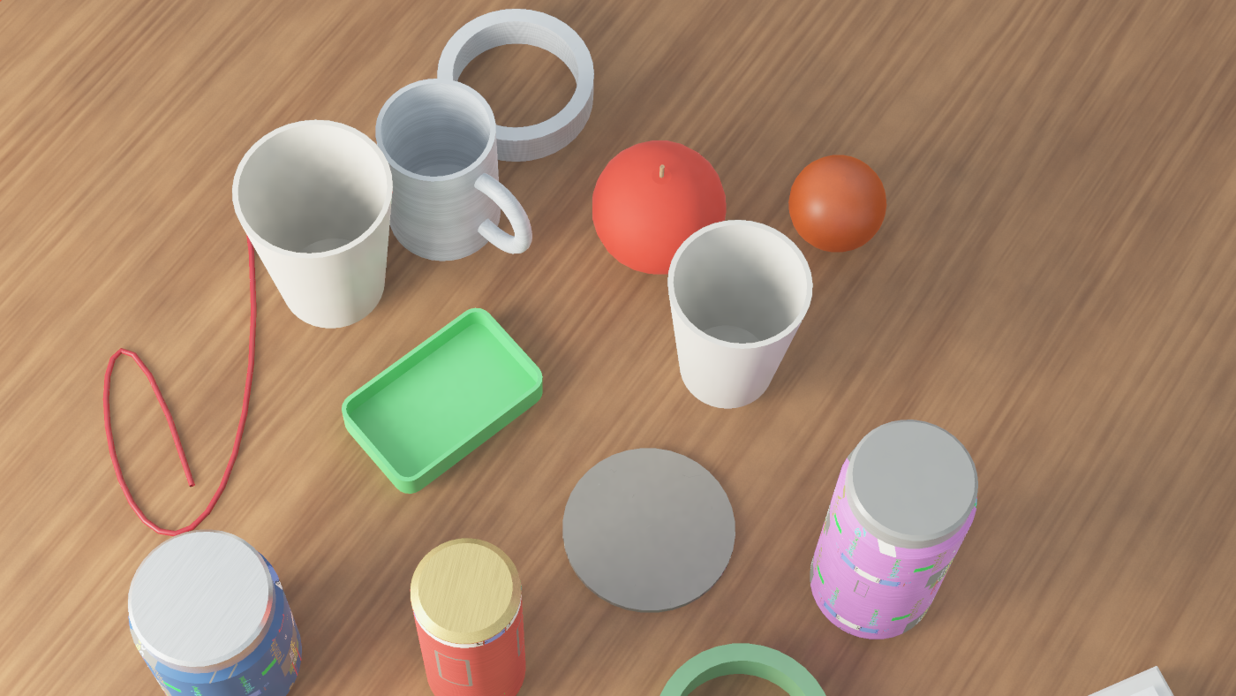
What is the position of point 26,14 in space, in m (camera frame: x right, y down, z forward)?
(-0.368, -0.207, 1.269)

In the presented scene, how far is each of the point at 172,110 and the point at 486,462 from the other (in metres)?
0.30

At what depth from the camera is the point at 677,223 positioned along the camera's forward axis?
1144 mm

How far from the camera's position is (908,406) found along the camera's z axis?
116.7cm

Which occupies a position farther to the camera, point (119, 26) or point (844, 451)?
point (119, 26)

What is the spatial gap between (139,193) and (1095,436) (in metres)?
0.58

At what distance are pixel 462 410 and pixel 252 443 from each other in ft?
0.39

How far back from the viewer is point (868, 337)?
1.19m

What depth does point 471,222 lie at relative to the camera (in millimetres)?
1171

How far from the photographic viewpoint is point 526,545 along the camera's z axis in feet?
3.69

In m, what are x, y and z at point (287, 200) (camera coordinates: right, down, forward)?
(-0.187, -0.084, 1.155)

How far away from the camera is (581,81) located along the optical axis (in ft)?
4.03

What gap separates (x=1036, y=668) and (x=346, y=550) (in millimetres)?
380

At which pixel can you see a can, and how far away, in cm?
[470,619], 96.6 cm

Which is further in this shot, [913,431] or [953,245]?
[953,245]

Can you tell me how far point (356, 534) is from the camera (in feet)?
3.69

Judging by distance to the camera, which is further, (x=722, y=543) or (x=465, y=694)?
(x=722, y=543)

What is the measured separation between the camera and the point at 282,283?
113.0cm
